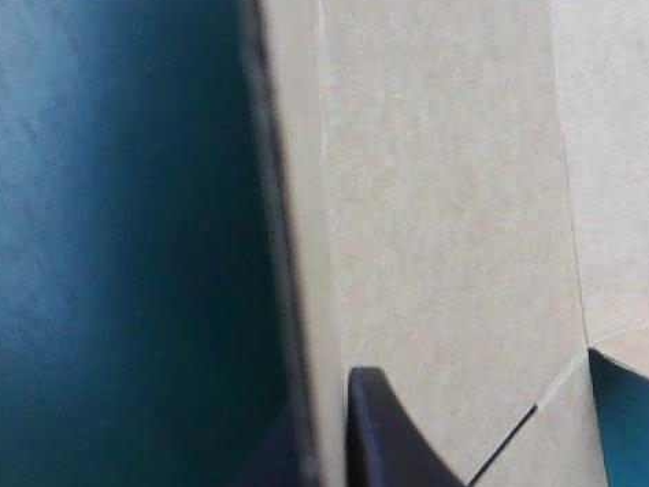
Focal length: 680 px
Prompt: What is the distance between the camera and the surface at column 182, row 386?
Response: about 26 cm

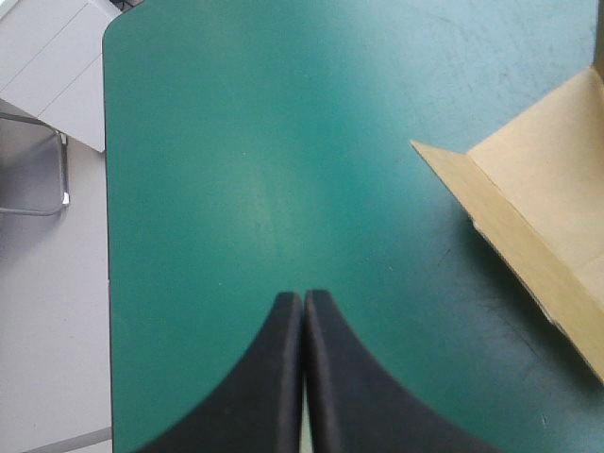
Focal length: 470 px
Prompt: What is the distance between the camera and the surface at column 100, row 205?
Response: about 176 cm

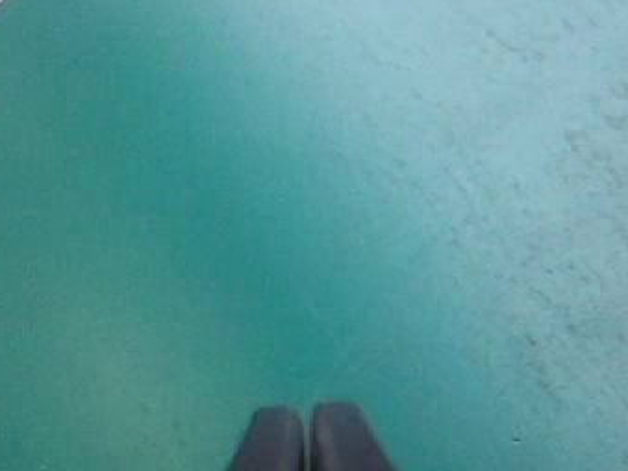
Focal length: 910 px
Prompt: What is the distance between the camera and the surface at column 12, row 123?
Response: about 56 cm

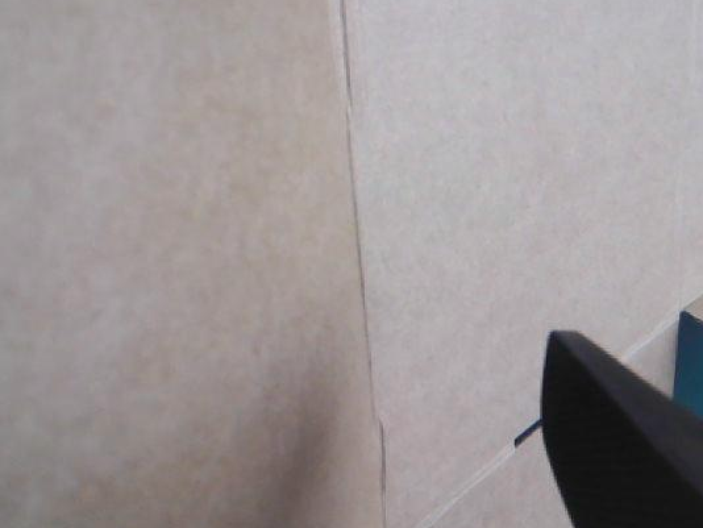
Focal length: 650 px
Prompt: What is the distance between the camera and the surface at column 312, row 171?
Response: about 15 cm

